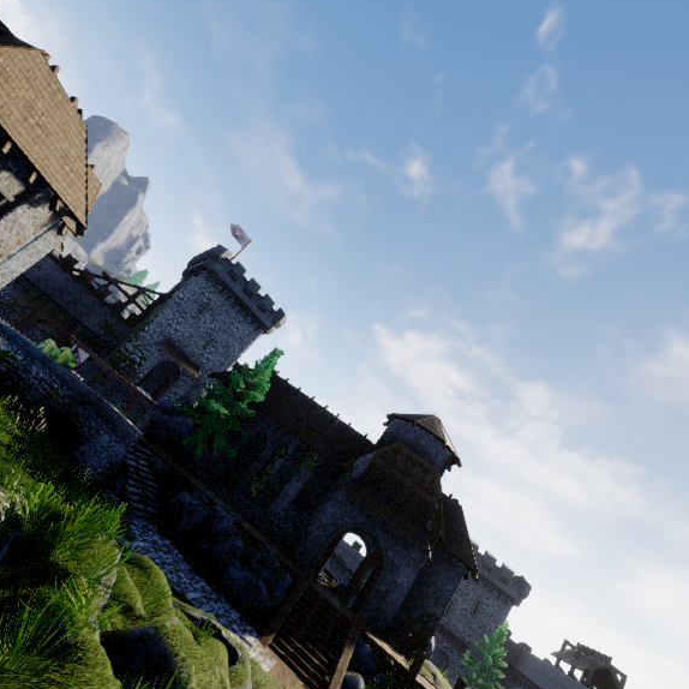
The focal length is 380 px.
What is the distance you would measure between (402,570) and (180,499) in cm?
1238

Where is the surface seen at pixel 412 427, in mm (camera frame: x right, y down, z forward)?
(4909, 6117, 28057)

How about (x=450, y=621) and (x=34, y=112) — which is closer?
(x=34, y=112)

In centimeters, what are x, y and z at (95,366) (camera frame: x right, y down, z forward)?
(-2389, 217, 3629)

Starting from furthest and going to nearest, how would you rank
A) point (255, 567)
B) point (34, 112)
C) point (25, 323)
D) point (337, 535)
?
point (25, 323) → point (337, 535) → point (255, 567) → point (34, 112)

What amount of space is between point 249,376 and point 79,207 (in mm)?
13866

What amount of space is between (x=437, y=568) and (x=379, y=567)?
482cm

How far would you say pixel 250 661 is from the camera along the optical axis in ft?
40.0

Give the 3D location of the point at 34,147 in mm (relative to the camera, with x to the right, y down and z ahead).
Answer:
(-11358, -7202, 13891)

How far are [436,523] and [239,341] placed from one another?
31.0 meters

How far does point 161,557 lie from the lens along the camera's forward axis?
1446 cm

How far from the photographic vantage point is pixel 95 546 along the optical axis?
6.76 metres

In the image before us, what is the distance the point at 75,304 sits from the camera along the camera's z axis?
36991 mm

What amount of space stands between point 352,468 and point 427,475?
181 inches

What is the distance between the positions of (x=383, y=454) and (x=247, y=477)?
949cm

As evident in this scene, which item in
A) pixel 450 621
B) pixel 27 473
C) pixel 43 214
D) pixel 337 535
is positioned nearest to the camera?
pixel 27 473

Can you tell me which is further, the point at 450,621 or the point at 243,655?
the point at 450,621

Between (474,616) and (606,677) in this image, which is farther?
(474,616)

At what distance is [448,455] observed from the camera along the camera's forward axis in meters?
27.9

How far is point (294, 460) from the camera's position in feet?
86.7

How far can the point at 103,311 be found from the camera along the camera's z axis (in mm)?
38584

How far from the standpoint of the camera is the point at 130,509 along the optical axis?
16.3m

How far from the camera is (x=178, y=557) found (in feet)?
51.7
